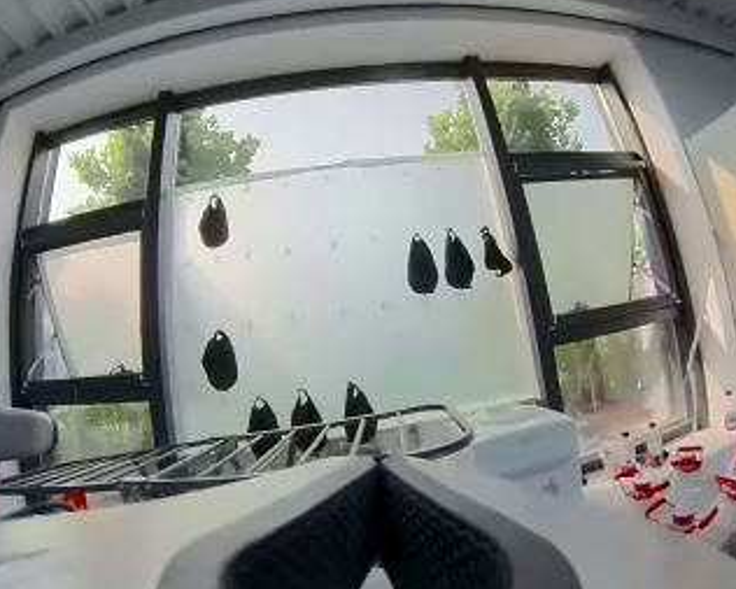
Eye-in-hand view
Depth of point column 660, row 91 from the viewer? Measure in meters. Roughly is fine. 1.3
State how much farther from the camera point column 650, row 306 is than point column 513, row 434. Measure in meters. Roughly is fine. 0.6
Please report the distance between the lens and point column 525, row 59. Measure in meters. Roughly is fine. 1.6
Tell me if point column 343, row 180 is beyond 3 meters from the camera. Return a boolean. false
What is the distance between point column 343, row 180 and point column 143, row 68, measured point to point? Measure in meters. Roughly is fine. 1.2
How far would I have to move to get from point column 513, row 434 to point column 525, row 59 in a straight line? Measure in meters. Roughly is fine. 1.9
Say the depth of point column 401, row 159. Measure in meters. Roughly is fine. 1.6
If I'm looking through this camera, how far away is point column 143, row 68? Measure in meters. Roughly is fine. 1.4
